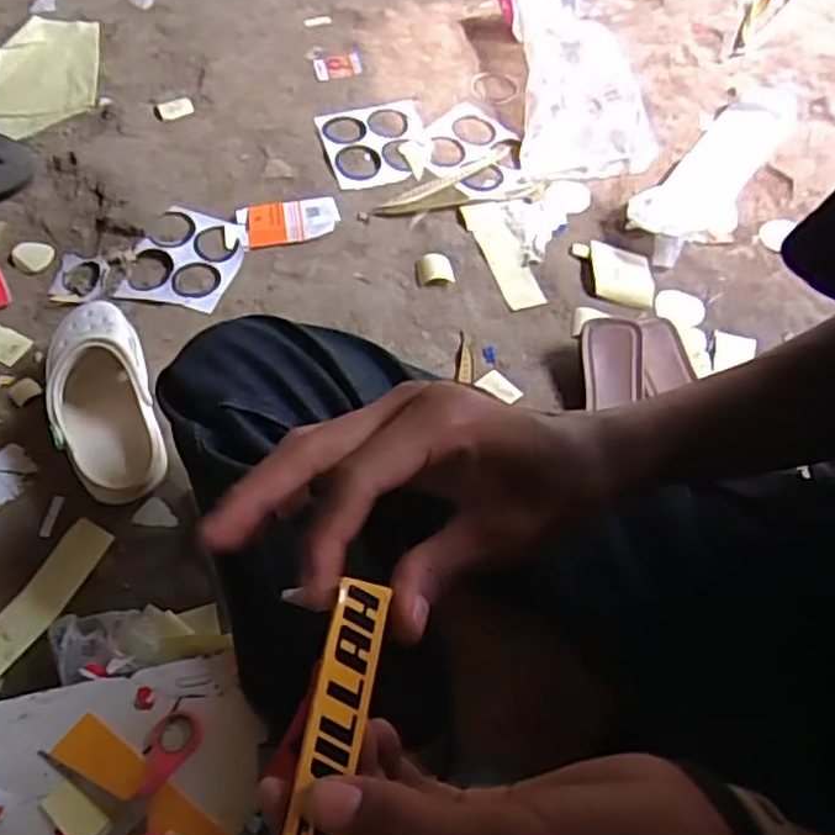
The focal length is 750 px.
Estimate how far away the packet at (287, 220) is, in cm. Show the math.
Edge pixels: (236, 223), (338, 211)
Physical size ≈ 12.2 cm
Size in the image = √((338 - 236)² + (223 - 211)²) = 103 px
Distance from the camera = focal length · physical size / size in the image = 750 · 12.2 / 103 = 88.8 cm
